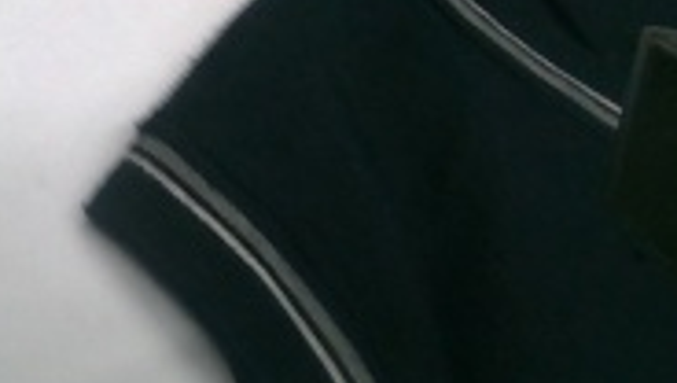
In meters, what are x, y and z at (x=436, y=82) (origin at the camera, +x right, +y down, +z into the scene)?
(0.024, -0.028, 0.211)

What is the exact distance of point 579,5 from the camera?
0.245 meters

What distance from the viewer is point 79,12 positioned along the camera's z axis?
193mm

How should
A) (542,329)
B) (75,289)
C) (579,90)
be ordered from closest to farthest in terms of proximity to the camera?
(75,289) < (542,329) < (579,90)

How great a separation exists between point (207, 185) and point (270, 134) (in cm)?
1.9

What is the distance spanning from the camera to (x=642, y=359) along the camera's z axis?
196mm

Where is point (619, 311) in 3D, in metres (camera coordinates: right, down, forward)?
(0.061, 0.026, 0.200)

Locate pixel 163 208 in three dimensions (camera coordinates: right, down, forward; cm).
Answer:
(-3.8, 0.4, 17.2)

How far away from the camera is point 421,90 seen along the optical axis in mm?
209

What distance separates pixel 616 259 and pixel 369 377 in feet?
0.238

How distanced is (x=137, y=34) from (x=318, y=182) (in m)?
0.060

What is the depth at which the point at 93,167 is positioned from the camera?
17.4 centimetres

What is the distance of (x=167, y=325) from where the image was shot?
0.164m

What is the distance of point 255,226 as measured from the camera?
17.4 centimetres

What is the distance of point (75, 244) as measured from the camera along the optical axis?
0.542 ft

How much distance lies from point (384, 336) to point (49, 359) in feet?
0.223

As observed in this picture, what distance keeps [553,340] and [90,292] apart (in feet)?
0.329

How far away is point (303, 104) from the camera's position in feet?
0.619

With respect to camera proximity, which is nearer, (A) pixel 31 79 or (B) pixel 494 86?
(A) pixel 31 79

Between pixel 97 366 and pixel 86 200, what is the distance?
0.119ft

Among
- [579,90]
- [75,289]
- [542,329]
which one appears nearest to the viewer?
[75,289]

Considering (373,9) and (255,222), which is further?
(373,9)

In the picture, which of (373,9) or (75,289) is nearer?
(75,289)
